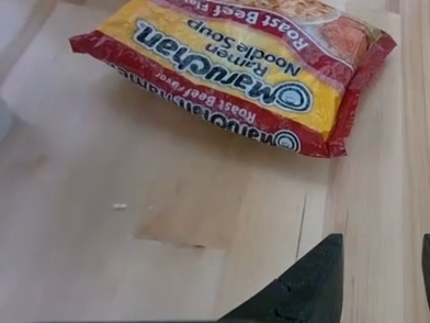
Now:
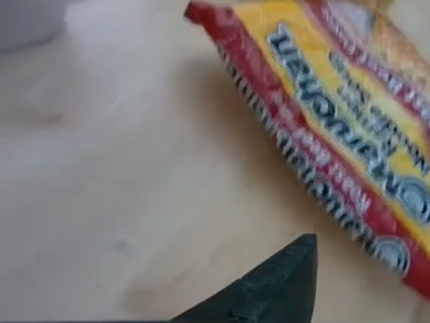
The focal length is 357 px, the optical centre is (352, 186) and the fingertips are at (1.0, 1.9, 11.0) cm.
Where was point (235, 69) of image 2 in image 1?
[125, 71]
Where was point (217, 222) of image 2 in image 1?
[170, 171]
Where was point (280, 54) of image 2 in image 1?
[148, 44]
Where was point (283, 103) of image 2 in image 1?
[168, 78]
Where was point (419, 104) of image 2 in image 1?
[276, 22]
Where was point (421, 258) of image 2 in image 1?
[307, 135]
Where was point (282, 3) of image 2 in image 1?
[132, 4]
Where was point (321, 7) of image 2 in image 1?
out of view
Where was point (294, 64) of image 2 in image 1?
[162, 46]
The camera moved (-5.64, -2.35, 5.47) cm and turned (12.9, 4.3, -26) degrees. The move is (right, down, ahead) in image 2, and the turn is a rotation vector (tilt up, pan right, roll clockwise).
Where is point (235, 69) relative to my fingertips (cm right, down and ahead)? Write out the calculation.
In image 1: (125, 71)
Lens distortion: small
With the camera's turn undone = (125, 71) rotated by (-12.9, -4.3, 26) degrees = (160, 60)
Shift in x = 160 − 235 = -75 px
Pixels from centre = 160 − 352 = -192 px
Depth = (focal length × move right − pixels from centre × move ahead) ÷ shift = (357 × (-5.64) − (-192) × 5.47) ÷ (-75) = (-2013.48 − (-1050.24)) ÷ (-75) = -963.24 ÷ (-75) = 12.8 cm
Right of the camera = (x − centre x) × depth ÷ focal length = (235 − 352) × 12.8 ÷ 357 = -4.2 cm
Down from the camera = (y − centre y) × depth ÷ focal length = (69 − 186) × 12.8 ÷ 357 = -4.2 cm
From the fingertips = (right, down, depth) − fingertips = (-4.2, -4.2, 12.8) − (1.0, 1.9, 11.0) = (-5.2, -6.1, 1.8) cm
Is that point where the fingertips would close? no
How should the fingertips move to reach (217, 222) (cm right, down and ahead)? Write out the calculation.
In image 1: (170, 171)
Lens distortion: small
With the camera's turn undone = (170, 171) rotated by (-12.9, -4.3, 26) degrees = (146, 163)
Shift in x = 146 − 217 = -71 px
Pixels from centre = 146 − 352 = -206 px
Depth = (focal length × move right − pixels from centre × move ahead) ÷ shift = (357 × (-5.64) − (-206) × 5.47) ÷ (-71) = (-2013.48 − (-1126.82)) ÷ (-71) = -886.66 ÷ (-71) = 12.5 cm
Right of the camera = (x − centre x) × depth ÷ focal length = (217 − 352) × 12.5 ÷ 357 = -4.7 cm
Down from the camera = (y − centre y) × depth ÷ focal length = (222 − 186) × 12.5 ÷ 357 = 1.3 cm
From the fingertips = (right, down, depth) − fingertips = (-4.7, 1.3, 12.5) − (1.0, 1.9, 11.0) = (-5.7, -0.6, 1.5) cm
Is that point where the fingertips would close? no
